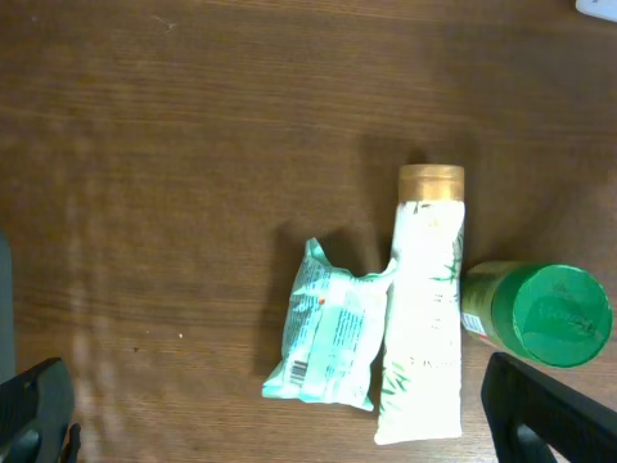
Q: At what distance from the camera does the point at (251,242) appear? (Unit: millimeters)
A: approx. 339 millimeters
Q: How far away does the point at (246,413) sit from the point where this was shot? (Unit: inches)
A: approx. 13.0 inches
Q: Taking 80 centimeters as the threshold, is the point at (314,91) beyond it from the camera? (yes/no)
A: no
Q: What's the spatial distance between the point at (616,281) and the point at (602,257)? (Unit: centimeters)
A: approx. 2.3 centimeters
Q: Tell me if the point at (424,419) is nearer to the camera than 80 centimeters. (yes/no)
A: yes
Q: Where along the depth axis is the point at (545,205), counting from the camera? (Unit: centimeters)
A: approx. 36.9 centimeters
